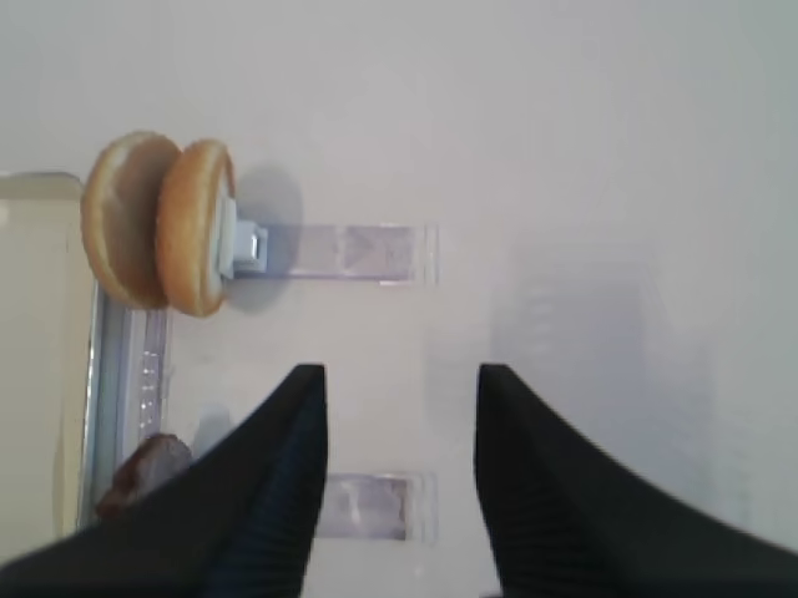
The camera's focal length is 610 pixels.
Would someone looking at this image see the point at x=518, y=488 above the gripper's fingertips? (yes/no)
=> No.
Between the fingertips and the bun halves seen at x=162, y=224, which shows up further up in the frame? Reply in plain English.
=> In the frame, the bun halves seen at x=162, y=224 appears further up.
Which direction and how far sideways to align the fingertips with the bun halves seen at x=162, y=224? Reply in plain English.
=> About 4 in left.
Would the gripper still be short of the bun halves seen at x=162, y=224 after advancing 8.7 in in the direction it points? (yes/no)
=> no
